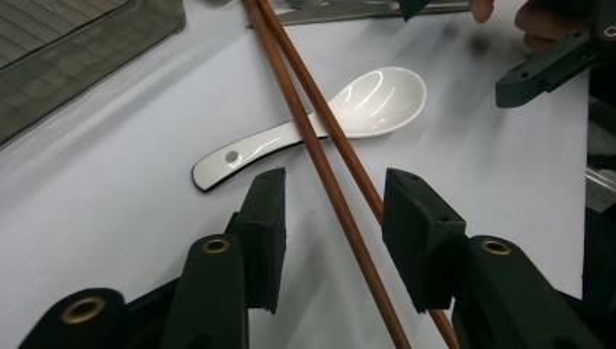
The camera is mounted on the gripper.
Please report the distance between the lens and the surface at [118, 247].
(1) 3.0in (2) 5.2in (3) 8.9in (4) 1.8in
2
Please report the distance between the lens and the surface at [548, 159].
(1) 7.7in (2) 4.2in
1
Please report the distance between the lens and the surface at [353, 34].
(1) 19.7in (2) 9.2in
2
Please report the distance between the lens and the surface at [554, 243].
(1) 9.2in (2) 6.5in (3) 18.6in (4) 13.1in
2
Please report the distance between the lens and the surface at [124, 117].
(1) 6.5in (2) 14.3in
1
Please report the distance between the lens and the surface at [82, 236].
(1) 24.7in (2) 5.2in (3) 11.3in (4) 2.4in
2
